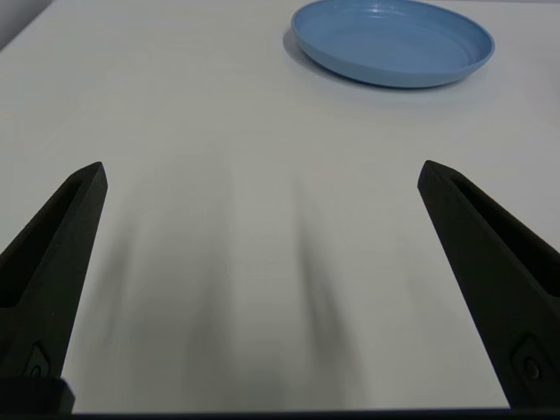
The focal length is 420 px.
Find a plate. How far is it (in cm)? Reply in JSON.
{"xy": [392, 42], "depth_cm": 45.6}
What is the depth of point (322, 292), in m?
0.218
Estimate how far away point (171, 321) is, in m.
0.204
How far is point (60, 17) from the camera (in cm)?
50.8
